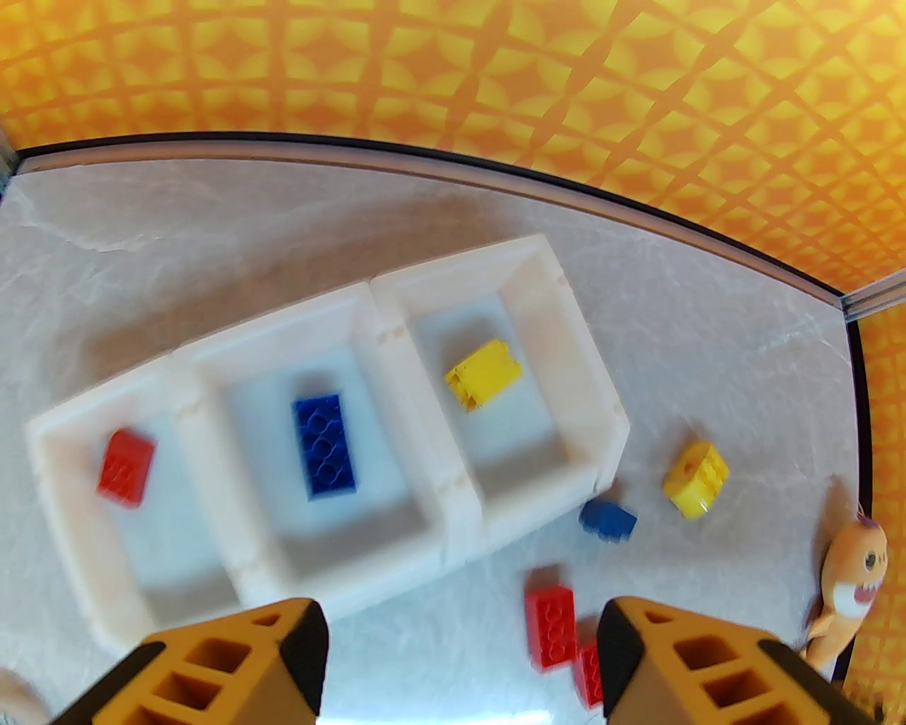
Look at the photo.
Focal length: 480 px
Prompt: To carry the yellow lego located at (489, 371) over to the blue lego located at (319, 419), should the arm head toward the right side of the frame?
1. no
2. yes
Response: 1. no

Prompt: Shifting the red lego located at (127, 459) which way, right or left in the camera view, would widen the horizontal gap between it and the yellow lego located at (489, 371)?
1. left
2. right
Response: 1. left

Prompt: If every pixel's x is replaced by image width minus x, does the blue lego located at (319, 419) then sit to the left or right of the red lego located at (127, 459)?
1. right
2. left
Response: 2. left

